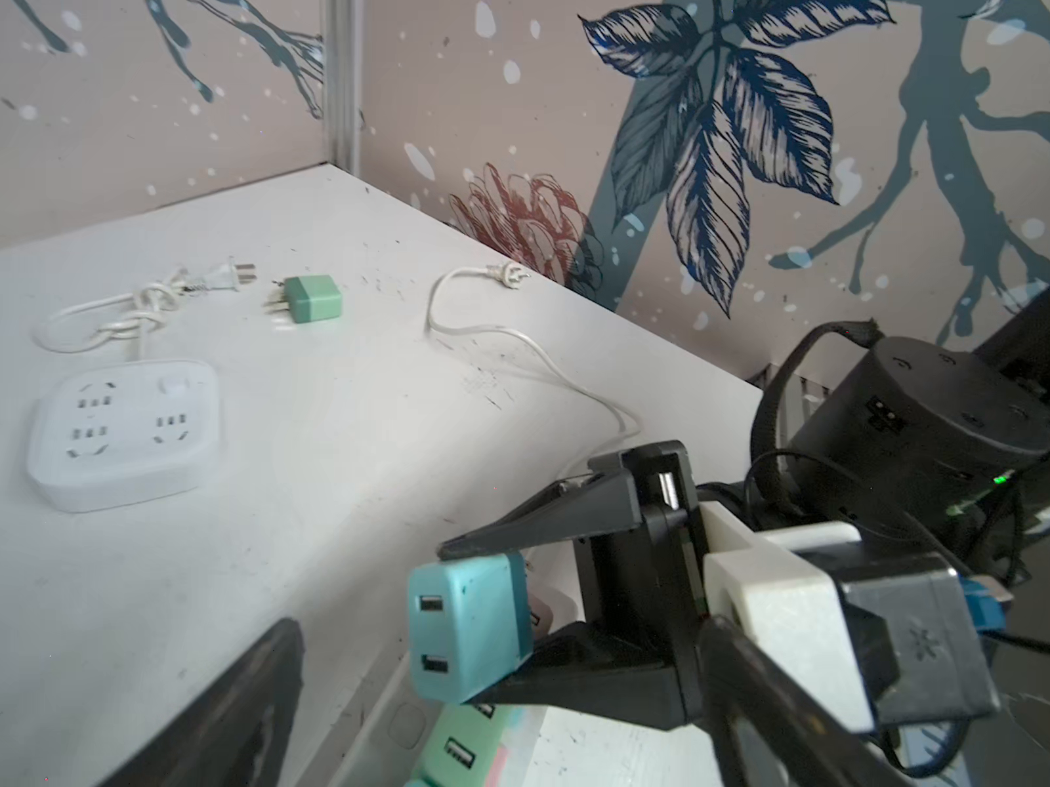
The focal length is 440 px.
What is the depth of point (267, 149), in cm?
63.8
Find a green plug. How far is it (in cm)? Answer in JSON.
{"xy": [312, 293], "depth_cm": 42.9}
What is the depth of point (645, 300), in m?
0.639
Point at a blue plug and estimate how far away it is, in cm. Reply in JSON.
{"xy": [464, 597], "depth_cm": 15.1}
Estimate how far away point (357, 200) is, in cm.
63.9
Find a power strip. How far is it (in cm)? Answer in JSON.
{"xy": [128, 424], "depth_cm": 28.8}
